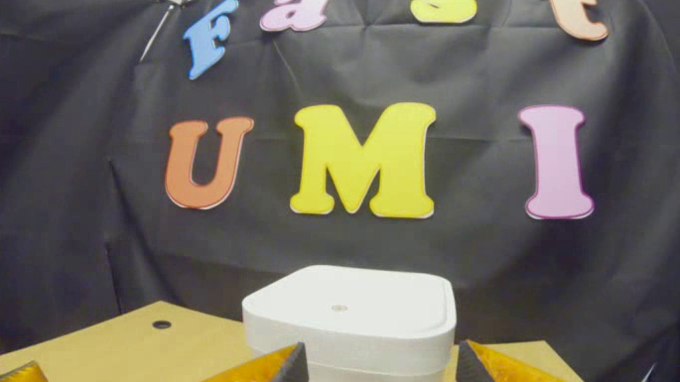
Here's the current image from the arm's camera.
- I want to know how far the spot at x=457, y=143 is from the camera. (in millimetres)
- 695 mm.
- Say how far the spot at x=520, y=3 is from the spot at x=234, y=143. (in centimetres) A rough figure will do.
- 96 cm.
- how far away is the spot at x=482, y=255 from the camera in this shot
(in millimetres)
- 646 mm.
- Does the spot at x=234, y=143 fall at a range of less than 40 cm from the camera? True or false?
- False.
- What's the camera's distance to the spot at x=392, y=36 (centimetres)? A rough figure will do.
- 78 cm.
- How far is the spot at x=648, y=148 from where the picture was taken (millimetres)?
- 490 mm.
